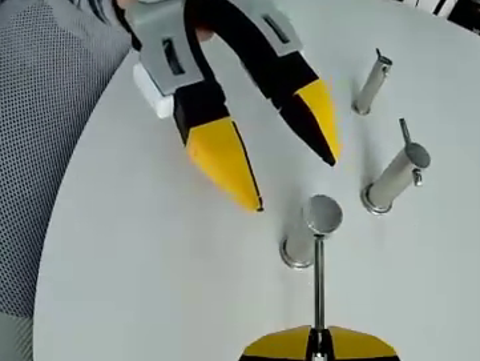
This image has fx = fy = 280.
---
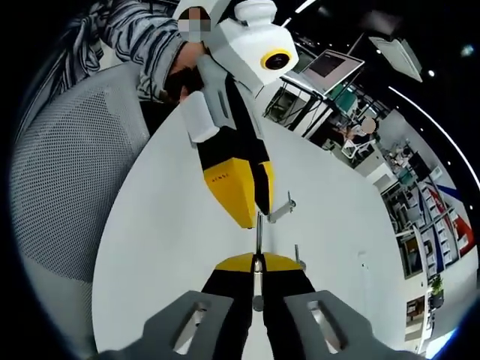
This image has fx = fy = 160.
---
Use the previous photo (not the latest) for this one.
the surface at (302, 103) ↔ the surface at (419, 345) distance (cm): 17.8
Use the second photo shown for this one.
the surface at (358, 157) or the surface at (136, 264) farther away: surface at (358, 157)
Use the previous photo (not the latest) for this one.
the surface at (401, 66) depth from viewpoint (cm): 29.6
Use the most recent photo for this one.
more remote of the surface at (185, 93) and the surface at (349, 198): surface at (349, 198)
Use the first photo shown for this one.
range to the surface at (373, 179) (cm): 20.8
